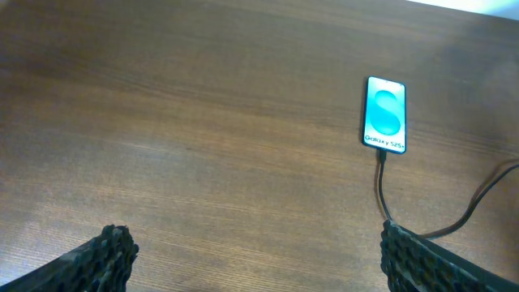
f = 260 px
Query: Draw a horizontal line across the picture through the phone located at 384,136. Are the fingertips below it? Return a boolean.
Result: true
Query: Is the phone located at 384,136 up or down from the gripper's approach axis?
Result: down
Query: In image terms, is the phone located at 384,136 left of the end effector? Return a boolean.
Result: false
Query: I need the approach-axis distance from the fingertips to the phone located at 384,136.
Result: around 348 millimetres
